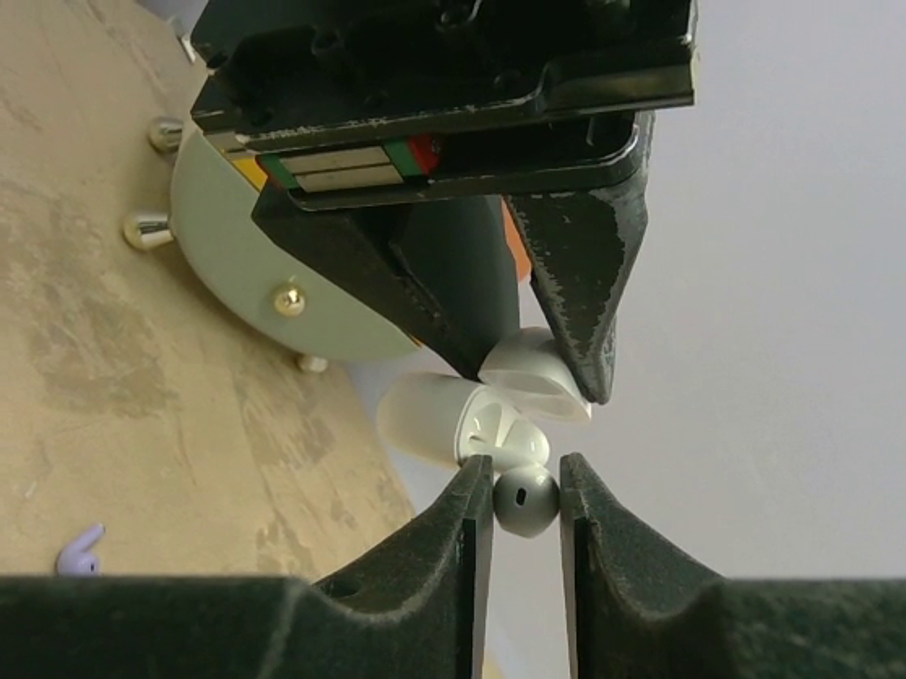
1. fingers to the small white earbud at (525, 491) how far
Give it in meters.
Around 0.012 meters to the small white earbud at (525, 491).
